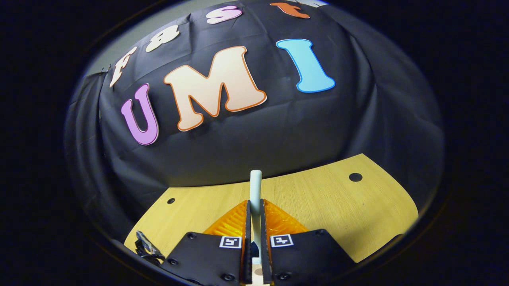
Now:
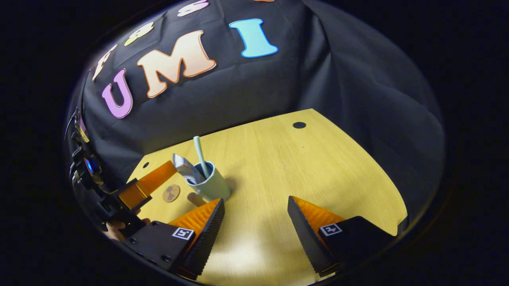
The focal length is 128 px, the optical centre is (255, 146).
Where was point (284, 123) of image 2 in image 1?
[339, 174]
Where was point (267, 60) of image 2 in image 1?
[324, 98]
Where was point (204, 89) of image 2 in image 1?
[251, 129]
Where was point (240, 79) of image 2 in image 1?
[295, 120]
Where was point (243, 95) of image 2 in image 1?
[297, 140]
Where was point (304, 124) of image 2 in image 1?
[361, 176]
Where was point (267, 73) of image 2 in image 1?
[323, 114]
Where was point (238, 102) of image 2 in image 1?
[290, 148]
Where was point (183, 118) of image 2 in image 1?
[222, 160]
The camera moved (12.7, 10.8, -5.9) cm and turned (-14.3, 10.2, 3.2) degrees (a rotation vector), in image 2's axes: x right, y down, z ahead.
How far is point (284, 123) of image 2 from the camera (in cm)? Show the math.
Match in image 1: (339, 174)
Lens distortion: too large to triangulate
Depth ≈ 53.1 cm
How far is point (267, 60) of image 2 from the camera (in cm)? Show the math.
Match in image 1: (324, 98)
Lens distortion: too large to triangulate
Depth ≈ 45.4 cm
